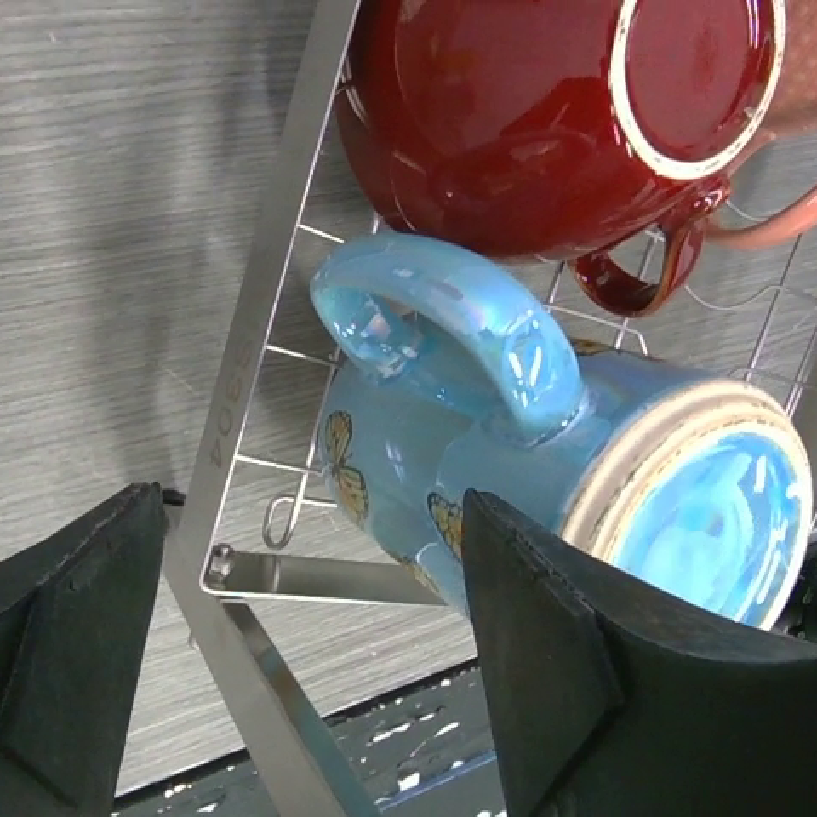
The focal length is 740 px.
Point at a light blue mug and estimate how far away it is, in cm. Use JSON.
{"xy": [635, 450], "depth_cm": 14.9}
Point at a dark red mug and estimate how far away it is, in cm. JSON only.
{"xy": [548, 119], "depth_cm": 17.1}
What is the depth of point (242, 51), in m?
0.25
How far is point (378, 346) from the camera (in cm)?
20.8
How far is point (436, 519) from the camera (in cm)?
19.0
